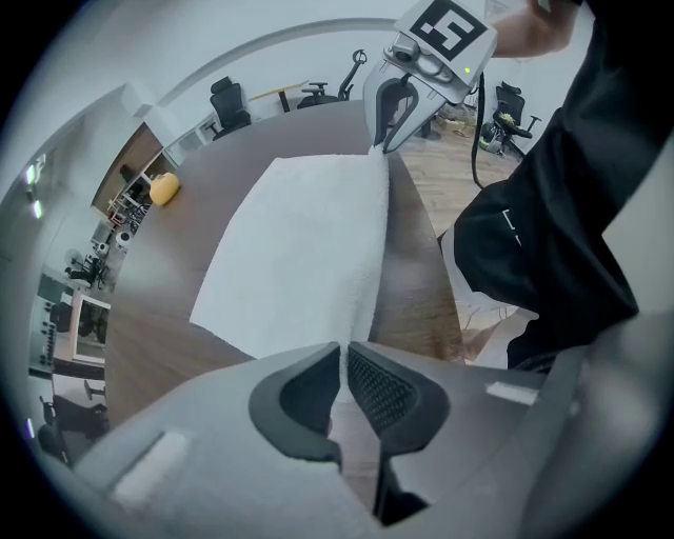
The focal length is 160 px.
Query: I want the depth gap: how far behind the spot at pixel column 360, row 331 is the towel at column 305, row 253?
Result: 3.6 cm.
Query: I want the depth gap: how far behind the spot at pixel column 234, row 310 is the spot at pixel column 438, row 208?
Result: 94.7 cm.
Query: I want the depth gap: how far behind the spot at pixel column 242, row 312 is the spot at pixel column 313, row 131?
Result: 15.8 cm.
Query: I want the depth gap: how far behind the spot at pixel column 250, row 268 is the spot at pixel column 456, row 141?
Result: 134.1 cm.
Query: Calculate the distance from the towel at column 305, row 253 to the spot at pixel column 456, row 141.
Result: 267.2 cm.
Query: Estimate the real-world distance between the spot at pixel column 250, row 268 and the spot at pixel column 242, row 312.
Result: 5.0 cm.
